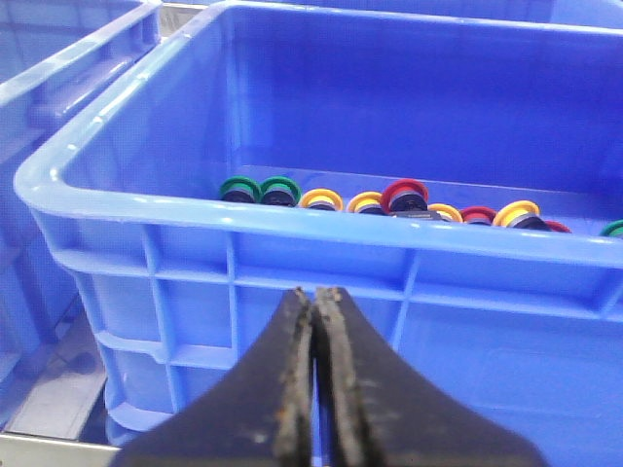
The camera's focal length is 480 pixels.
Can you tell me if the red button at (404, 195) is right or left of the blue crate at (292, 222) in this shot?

right

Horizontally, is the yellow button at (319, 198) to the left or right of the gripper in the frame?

right

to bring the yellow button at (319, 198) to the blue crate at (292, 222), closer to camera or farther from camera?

closer

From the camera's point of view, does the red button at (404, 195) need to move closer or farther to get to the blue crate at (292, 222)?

closer

